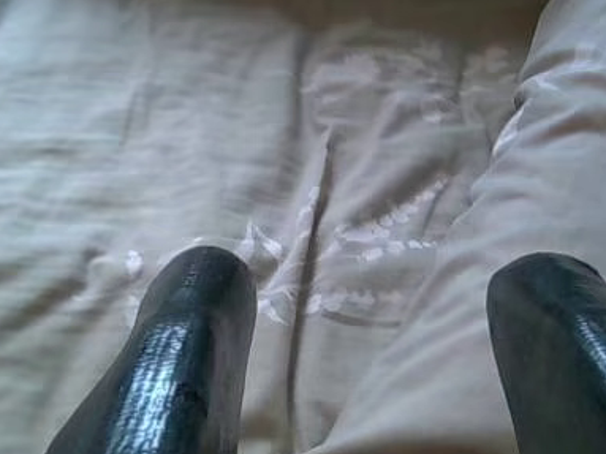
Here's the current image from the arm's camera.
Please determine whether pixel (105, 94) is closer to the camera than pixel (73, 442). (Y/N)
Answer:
N
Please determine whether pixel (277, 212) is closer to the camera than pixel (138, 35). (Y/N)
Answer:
Y
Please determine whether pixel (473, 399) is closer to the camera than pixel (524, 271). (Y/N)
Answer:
N
